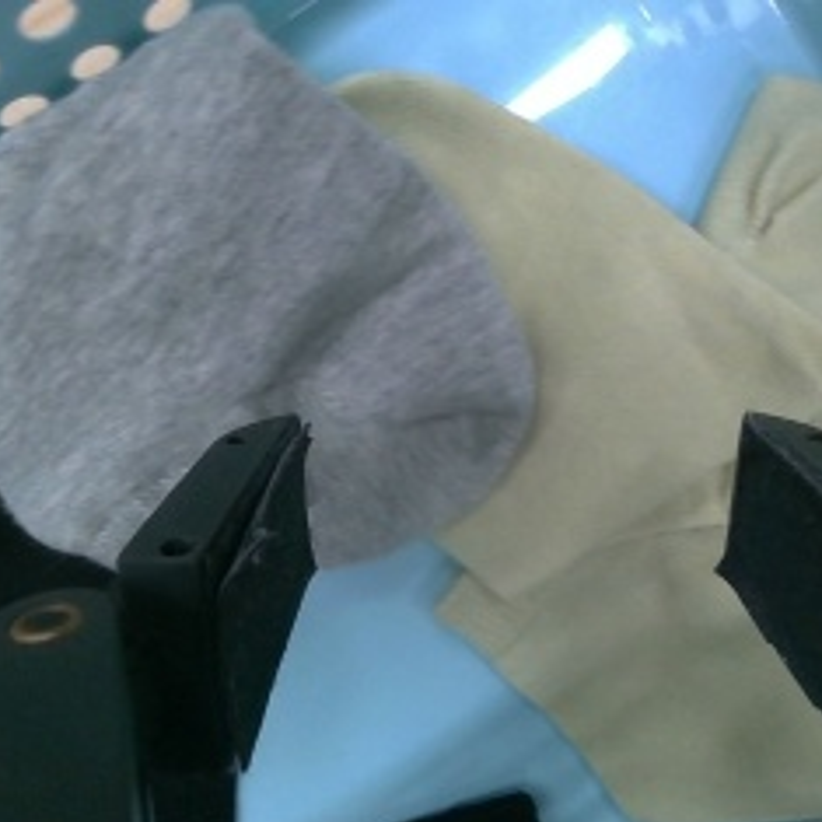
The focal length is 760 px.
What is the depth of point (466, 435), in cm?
14.8
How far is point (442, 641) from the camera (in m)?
0.160
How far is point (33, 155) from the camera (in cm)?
11.1
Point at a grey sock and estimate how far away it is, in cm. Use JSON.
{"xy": [204, 271], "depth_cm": 11.1}
